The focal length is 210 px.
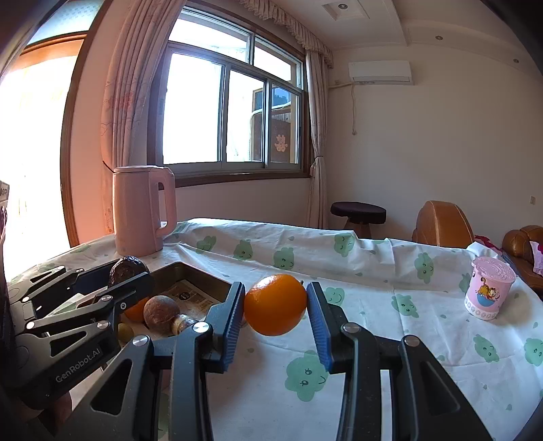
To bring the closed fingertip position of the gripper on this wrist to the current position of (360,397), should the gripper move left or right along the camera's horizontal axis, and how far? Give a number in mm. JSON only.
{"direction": "right", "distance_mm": 23}

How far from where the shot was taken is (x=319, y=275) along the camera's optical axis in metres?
0.38

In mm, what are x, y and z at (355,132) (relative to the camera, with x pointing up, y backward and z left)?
(1228, -2188, -993)

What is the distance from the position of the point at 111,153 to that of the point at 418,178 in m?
2.68

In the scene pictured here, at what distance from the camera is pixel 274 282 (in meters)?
0.12

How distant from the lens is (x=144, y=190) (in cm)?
40.8

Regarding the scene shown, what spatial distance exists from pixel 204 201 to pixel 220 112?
723mm

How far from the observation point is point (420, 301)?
0.917 ft

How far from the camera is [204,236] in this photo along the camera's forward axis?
48.5cm

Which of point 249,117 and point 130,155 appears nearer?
point 130,155

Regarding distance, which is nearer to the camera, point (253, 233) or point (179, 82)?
point (253, 233)

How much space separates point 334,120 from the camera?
2.29 m

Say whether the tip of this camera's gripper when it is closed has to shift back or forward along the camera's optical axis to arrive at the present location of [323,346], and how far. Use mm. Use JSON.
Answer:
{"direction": "back", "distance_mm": 55}

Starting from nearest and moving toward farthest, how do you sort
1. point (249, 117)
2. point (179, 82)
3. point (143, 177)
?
point (143, 177) < point (179, 82) < point (249, 117)

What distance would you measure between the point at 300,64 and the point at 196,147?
182.7cm

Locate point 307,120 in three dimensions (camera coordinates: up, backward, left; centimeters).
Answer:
(132.0, -215.7, -39.8)

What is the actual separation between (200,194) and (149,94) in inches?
30.62

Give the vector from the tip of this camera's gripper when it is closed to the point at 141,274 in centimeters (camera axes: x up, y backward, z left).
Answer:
(0.6, -0.4, 10.1)

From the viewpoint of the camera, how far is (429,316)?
9.45 inches

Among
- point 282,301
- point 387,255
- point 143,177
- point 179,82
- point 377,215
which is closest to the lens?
point 282,301

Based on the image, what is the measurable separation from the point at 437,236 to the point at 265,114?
1737 mm

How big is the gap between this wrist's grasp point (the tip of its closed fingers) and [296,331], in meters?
0.15

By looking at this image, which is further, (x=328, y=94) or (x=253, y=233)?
(x=328, y=94)

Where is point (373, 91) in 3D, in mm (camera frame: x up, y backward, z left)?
(1731, -1876, -1208)

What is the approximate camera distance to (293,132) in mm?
2198

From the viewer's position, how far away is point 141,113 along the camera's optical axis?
0.80m

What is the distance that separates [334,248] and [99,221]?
45.31 inches
